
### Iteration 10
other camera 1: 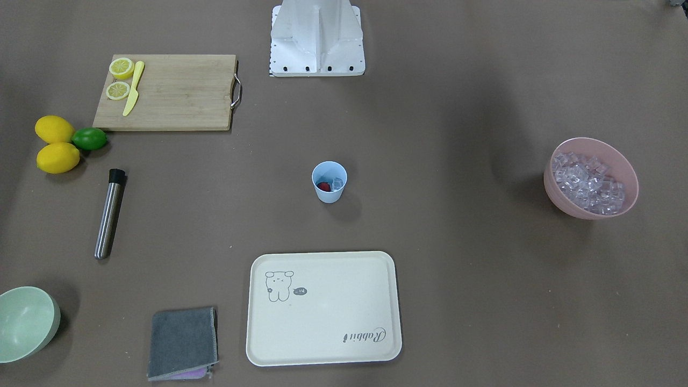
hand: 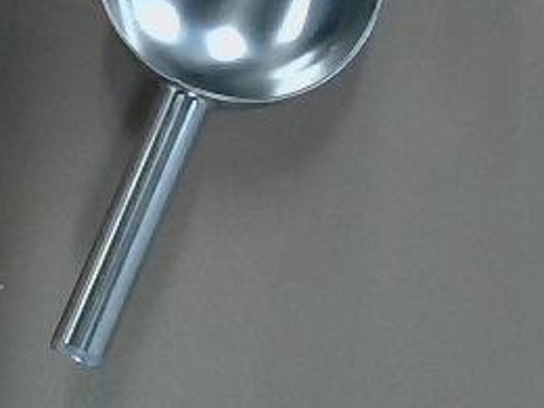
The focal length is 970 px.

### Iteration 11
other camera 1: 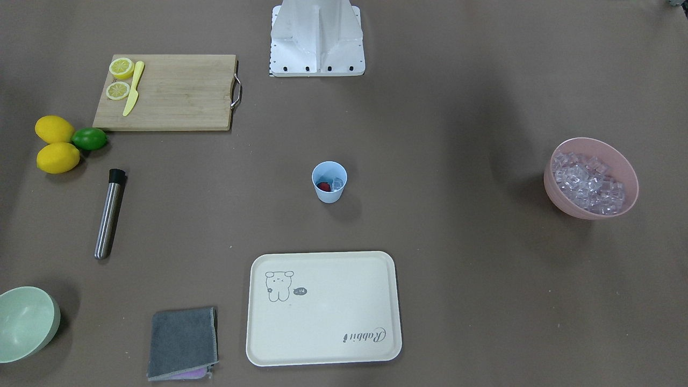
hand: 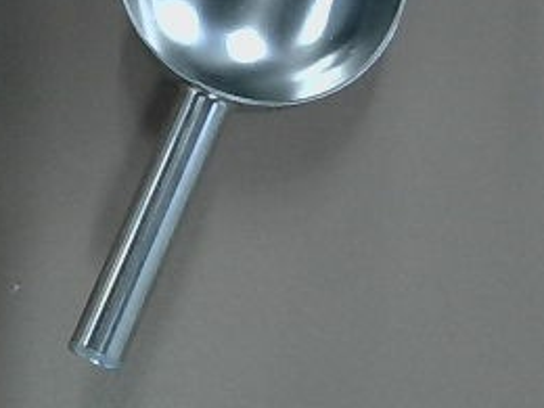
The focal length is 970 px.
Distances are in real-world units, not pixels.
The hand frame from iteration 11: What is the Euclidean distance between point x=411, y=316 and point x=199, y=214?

About 88 mm.

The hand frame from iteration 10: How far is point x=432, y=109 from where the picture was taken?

It's about 373 mm away.

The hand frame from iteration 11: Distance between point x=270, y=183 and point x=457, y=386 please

Around 103 mm, point to point.

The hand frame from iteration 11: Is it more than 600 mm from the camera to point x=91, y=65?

no

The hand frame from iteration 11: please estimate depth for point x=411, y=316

Roughly 374 mm.

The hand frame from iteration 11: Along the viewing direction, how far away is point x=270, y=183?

I'd say 365 mm.

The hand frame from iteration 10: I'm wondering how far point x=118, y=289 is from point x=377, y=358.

~114 mm

